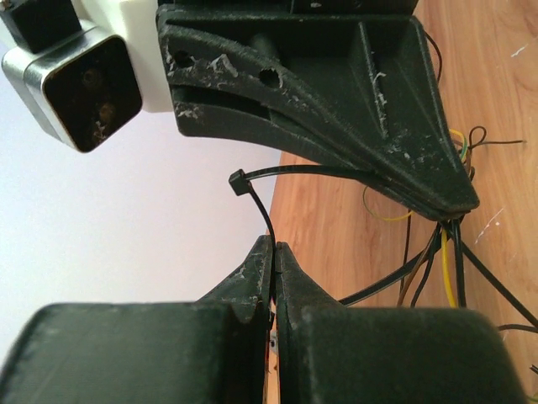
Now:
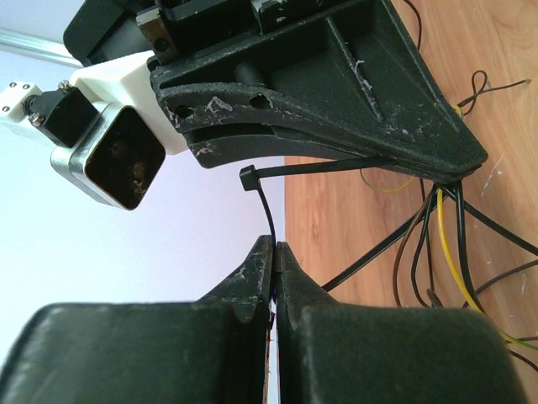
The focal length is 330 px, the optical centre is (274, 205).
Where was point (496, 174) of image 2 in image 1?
[493, 225]
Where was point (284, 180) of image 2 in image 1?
[274, 189]
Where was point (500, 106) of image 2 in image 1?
[508, 160]
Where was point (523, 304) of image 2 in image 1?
hidden
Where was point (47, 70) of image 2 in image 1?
hidden
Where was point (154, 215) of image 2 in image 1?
[135, 198]
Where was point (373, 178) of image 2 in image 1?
[367, 207]
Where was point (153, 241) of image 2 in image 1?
[128, 225]
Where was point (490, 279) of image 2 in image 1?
hidden
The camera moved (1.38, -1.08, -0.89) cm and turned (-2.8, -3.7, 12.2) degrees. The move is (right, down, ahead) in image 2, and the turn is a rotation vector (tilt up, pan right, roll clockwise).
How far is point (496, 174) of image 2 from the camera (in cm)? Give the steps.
Same point in image 1: (493, 225)
Lens distortion: small
Without the rotation = (493, 225) rotated by (2.8, 3.7, -12.2) degrees = (523, 158)
Parallax in x = 523 - 496 = 27 px
Pixels from centre = 523 - 274 = 249 px
Depth = (focal length * move right - pixels from centre * move ahead) / parallax = (330 * 1.38 - 249 * (-0.89)) / 27 = (455.4 - (-221.61)) / 27 = 677.01 / 27 = 25.1 cm
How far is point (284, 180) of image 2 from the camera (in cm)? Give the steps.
Same point in image 1: (274, 189)
Lens distortion: small
Without the rotation = (274, 189) rotated by (2.8, 3.7, -12.2) degrees = (290, 171)
Parallax in y = 171 - 180 = -9 px, too small to triangulate
Estimated depth ~ 76.7 cm
